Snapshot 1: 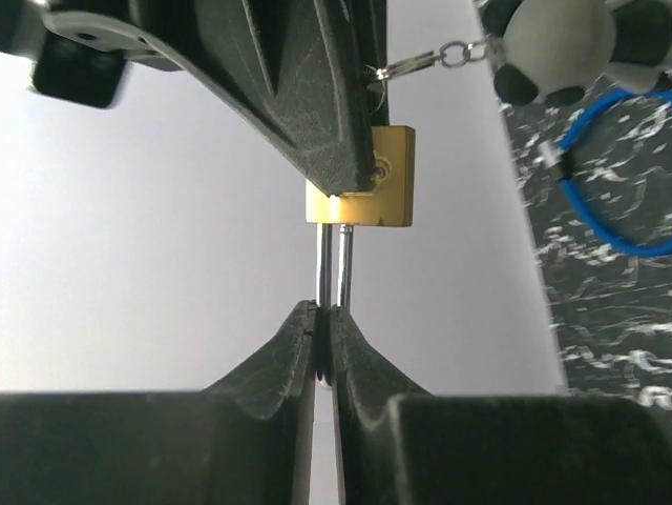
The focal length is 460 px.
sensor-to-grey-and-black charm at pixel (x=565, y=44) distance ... 10 centimetres
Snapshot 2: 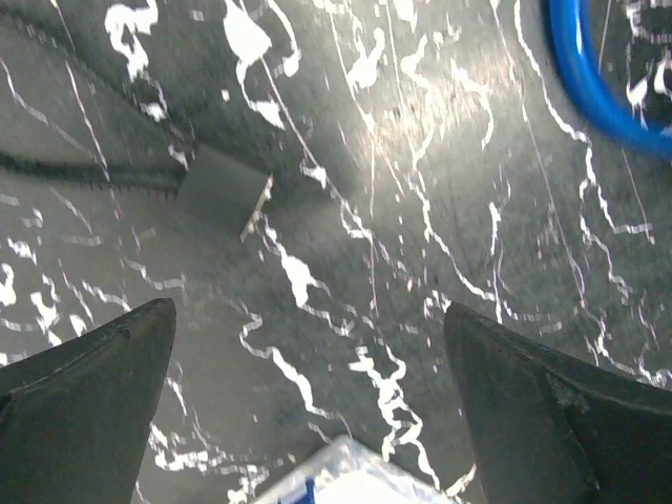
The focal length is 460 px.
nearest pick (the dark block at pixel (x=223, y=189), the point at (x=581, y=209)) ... the dark block at pixel (x=223, y=189)
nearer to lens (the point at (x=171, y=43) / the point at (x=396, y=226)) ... the point at (x=171, y=43)
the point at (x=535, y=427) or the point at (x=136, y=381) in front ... the point at (x=535, y=427)
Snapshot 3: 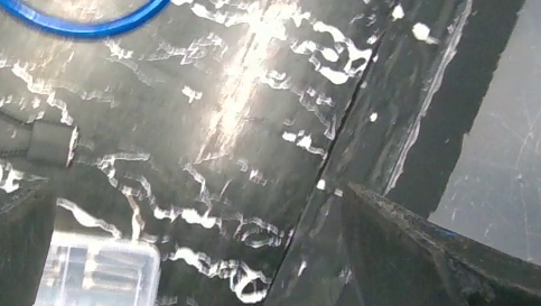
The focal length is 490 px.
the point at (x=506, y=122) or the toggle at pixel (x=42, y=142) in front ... the toggle at pixel (x=42, y=142)
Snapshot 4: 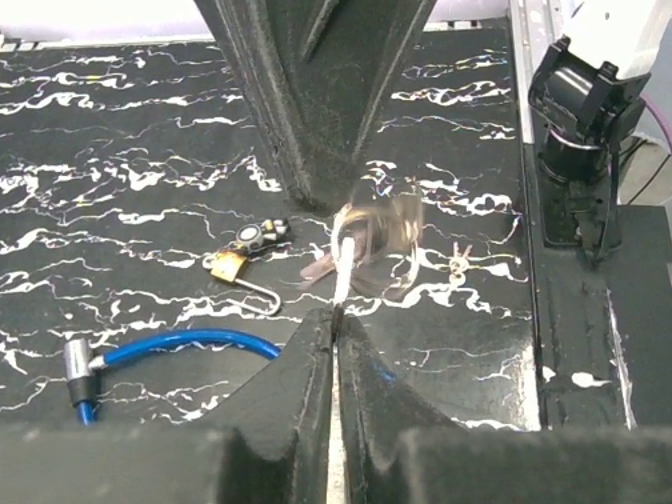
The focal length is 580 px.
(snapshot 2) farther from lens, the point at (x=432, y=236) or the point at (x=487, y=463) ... the point at (x=432, y=236)
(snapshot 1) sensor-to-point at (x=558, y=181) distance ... 60 centimetres
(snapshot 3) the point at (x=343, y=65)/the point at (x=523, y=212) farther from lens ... the point at (x=523, y=212)
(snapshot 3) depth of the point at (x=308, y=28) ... 42 centimetres
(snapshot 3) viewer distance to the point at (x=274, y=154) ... 42 centimetres
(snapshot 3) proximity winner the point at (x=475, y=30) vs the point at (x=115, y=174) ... the point at (x=115, y=174)
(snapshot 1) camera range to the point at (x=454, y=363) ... 71 centimetres
